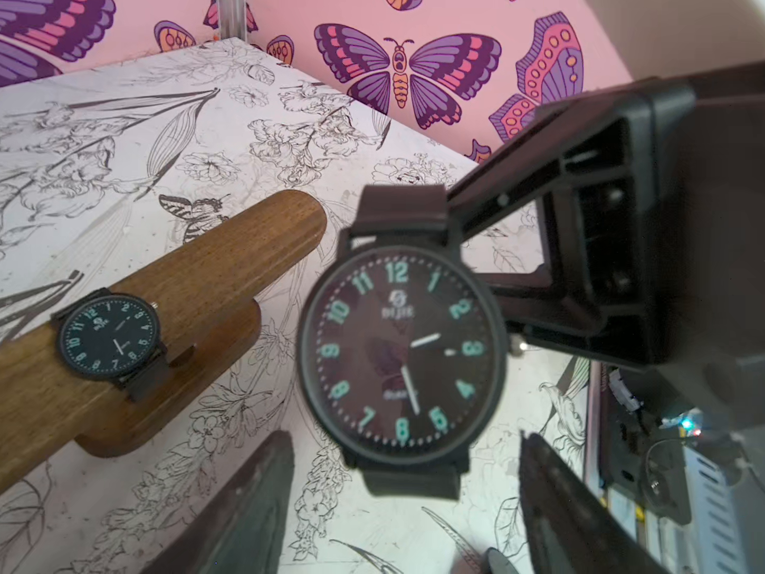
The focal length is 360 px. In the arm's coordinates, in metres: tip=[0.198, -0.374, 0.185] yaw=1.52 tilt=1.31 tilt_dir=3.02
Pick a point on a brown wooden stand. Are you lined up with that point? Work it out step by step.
Brown wooden stand: pixel (15, 405)
Where the gripper would land, going straight down: (334, 569)
Offset right in the image ≈ -0.153 m
Offset up in the image ≈ 0.035 m
Image right, in the arm's axes = (cos(yaw), sin(yaw)) = (cos(1.52), sin(1.52)) = (0.051, 0.999)
Image up, in the arm's axes = (-sin(yaw), cos(yaw)) = (-0.999, 0.051)
Move = offset right × image right + offset up × image up = -0.153 × (0.051, 0.999) + 0.035 × (-0.999, 0.051) = (-0.043, -0.151) m
New position = tip + move = (0.198, -0.374) + (-0.043, -0.151) = (0.155, -0.525) m
Length of the move = √((-0.043)² + (-0.151)²) = 0.157 m
Lined up (within 0.02 m)? 0.157 ≥ 0.02, so no
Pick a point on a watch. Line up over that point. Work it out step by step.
Watch: pixel (110, 346)
Where the gripper would land, going straight down: (334, 569)
Offset right in the image ≈ -0.129 m
Offset up in the image ≈ 0.064 m
Image right, in the arm's axes = (cos(yaw), sin(yaw)) = (cos(1.52), sin(1.52)) = (0.051, 0.999)
Image up, in the arm's axes = (-sin(yaw), cos(yaw)) = (-0.999, 0.051)
Move = offset right × image right + offset up × image up = -0.129 × (0.051, 0.999) + 0.064 × (-0.999, 0.051) = (-0.071, -0.126) m
New position = tip + move = (0.198, -0.374) + (-0.071, -0.126) = (0.127, -0.500) m
Length of the move = √((-0.071)² + (-0.126)²) = 0.145 m
Already lined up (within 0.02 m)? 0.145 ≥ 0.02, so no
